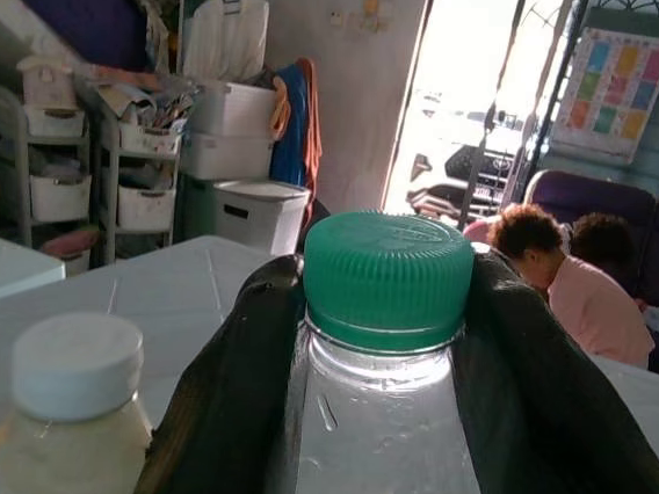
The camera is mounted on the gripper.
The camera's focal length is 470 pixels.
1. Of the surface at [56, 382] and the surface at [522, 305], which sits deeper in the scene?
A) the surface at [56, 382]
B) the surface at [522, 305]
A) the surface at [56, 382]
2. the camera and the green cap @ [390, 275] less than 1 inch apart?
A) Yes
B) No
B) No
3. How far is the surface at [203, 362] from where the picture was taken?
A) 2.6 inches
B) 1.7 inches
A) 2.6 inches
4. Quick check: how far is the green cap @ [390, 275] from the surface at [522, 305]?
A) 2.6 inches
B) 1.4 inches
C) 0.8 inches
C) 0.8 inches
